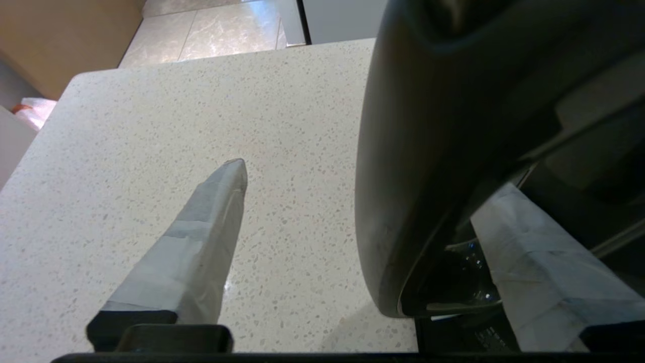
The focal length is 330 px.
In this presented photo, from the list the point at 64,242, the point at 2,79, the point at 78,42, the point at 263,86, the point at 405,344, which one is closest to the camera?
the point at 405,344

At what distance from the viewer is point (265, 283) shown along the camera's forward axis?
266mm

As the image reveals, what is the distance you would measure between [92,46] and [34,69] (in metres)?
0.457

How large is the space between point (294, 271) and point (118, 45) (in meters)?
2.462

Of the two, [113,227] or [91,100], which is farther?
[91,100]

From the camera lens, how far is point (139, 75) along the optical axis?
17.42 inches

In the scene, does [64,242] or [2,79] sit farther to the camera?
[2,79]

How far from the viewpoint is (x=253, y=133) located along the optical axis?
353mm

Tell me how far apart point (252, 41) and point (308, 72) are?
189.1cm

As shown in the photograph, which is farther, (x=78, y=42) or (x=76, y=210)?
(x=78, y=42)

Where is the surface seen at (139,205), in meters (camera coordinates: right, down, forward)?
(-0.185, 0.018, 0.325)

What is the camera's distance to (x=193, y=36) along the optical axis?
2.191 m

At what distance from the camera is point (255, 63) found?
41.7cm

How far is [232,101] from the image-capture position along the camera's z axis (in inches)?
15.16

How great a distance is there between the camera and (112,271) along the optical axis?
0.290 metres

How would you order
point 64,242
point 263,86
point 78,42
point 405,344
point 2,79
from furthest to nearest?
point 78,42 > point 2,79 > point 263,86 > point 64,242 > point 405,344

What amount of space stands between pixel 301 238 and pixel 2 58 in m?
1.882

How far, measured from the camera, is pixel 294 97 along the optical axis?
0.372 meters

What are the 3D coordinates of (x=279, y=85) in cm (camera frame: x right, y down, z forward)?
(-5.3, -12.0, 38.7)

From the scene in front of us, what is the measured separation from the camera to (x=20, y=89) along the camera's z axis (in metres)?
1.524

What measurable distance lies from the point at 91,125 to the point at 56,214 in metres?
0.125

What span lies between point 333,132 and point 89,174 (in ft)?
0.892

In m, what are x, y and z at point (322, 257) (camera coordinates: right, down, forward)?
(-0.002, 0.058, 0.271)
